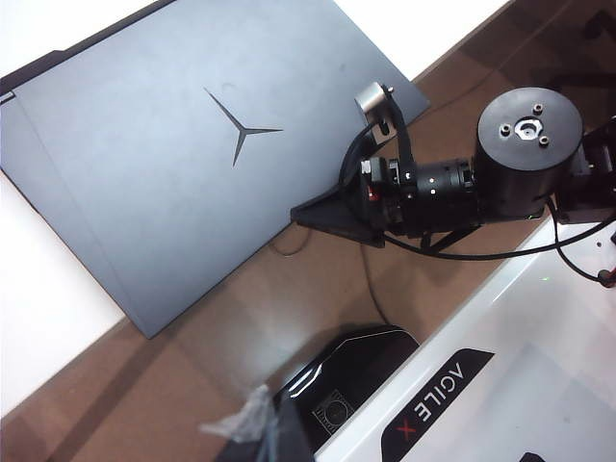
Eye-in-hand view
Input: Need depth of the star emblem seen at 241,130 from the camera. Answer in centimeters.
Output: 41.6cm
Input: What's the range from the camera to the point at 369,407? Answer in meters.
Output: 0.395m
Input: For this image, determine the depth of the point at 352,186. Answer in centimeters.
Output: 37.3cm
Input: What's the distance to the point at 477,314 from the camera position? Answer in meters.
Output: 0.434m
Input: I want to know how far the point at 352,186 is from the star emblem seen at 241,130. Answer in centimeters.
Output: 12.6cm
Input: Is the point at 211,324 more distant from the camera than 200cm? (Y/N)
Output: N
